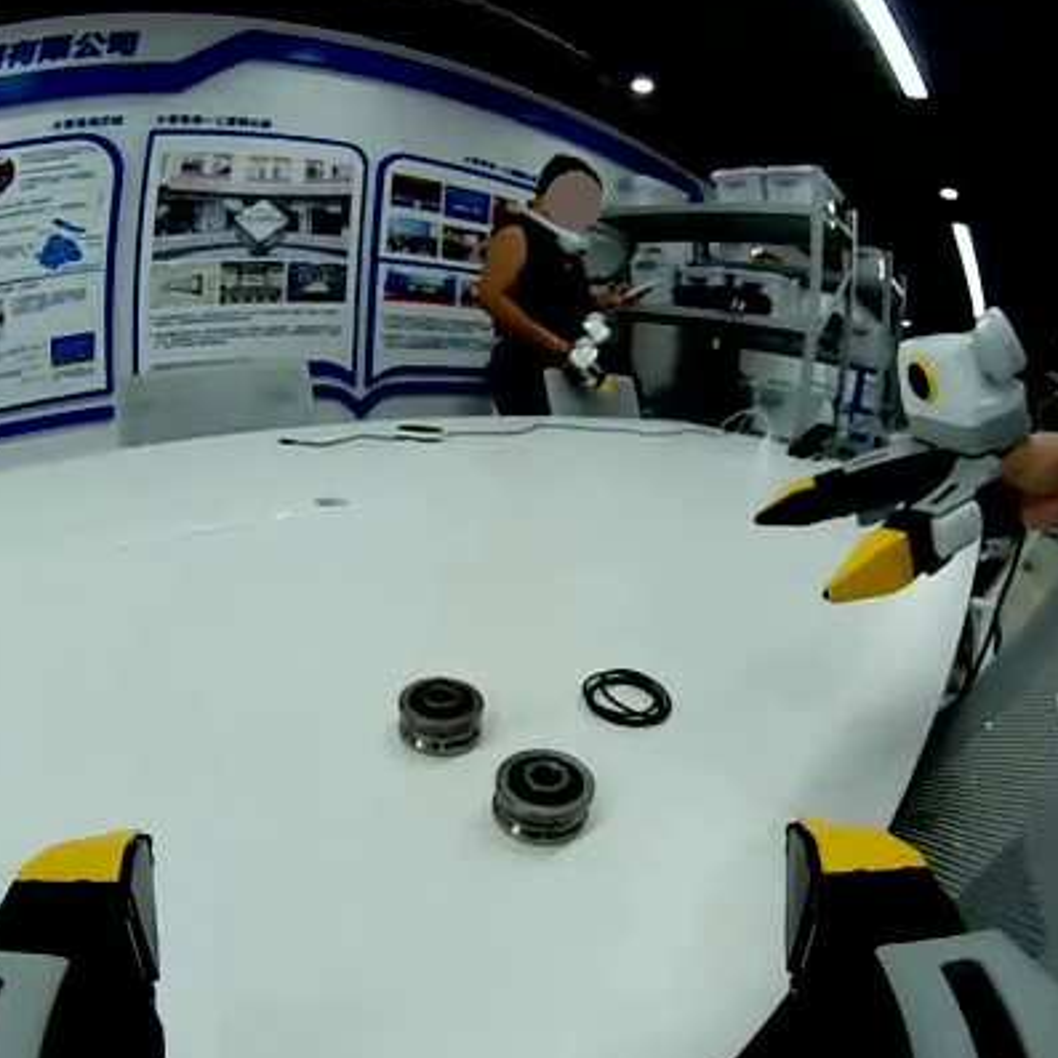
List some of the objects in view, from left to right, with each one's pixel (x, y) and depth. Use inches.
- gray chair: [169, 403]; 39.1 in
- black metal pulley wheel: [438, 715]; 10.2 in
- black metal pulley wheel: [542, 795]; 8.3 in
- black rubber ring: [595, 691]; 12.4 in
- gray chair: [619, 398]; 66.4 in
- white storage box: [630, 190]; 95.5 in
- white storage box: [731, 185]; 80.5 in
- white storage box: [782, 291]; 79.5 in
- white storage box: [784, 185]; 71.8 in
- white storage box: [870, 347]; 101.9 in
- white storage box: [875, 265]; 93.5 in

